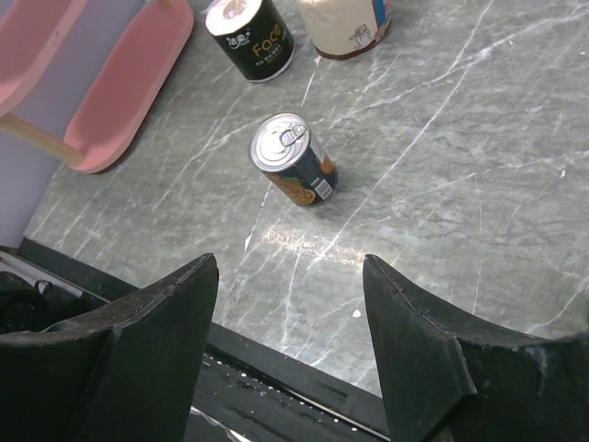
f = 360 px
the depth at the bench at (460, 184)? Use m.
It's 0.412 m away.

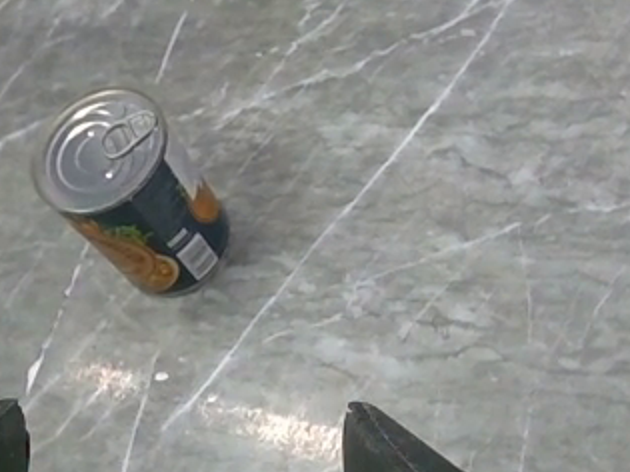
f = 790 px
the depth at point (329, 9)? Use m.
It's 0.542 m away.

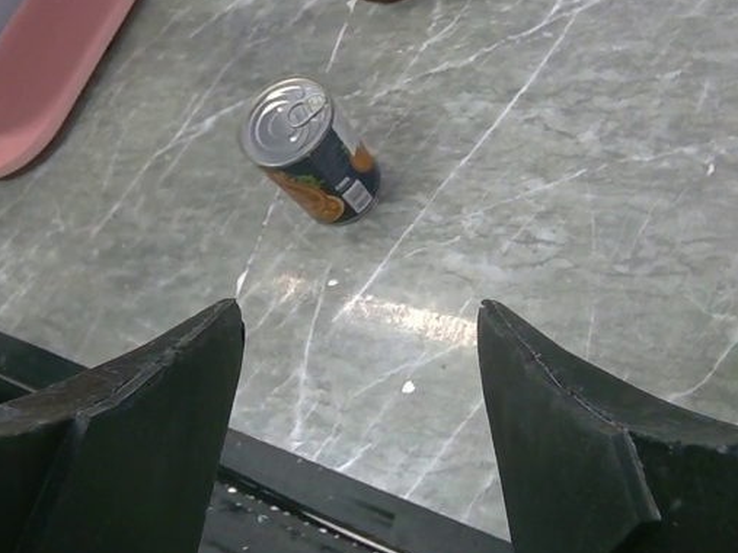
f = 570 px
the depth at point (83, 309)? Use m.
It's 0.557 m away.

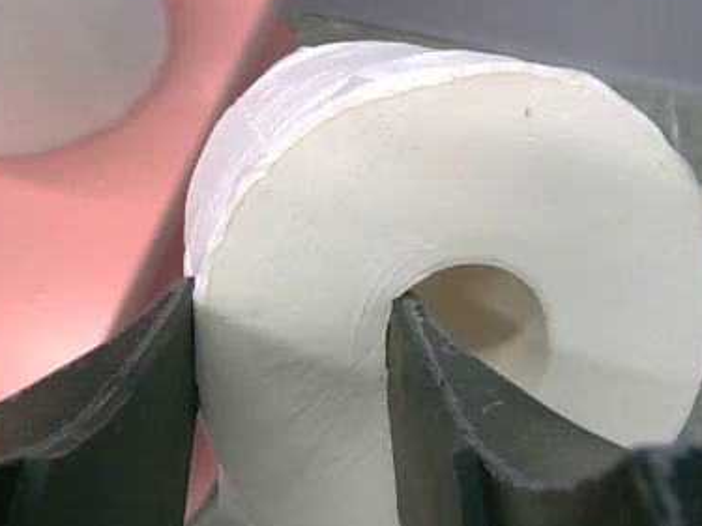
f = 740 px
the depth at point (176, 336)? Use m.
It's 0.112 m away.

